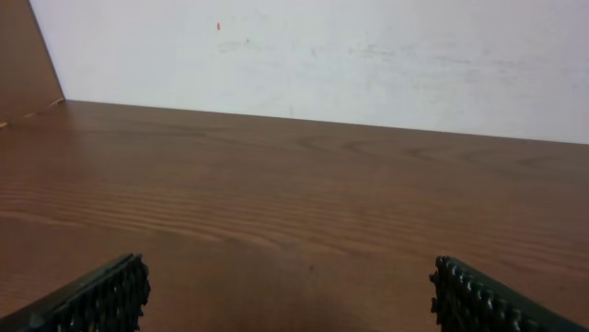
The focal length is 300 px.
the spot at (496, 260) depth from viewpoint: 32.3 cm
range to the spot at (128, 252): 30.1 cm
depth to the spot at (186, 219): 34.7 cm
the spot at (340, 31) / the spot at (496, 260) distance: 42.1 cm
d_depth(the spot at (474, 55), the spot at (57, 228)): 21.3 cm
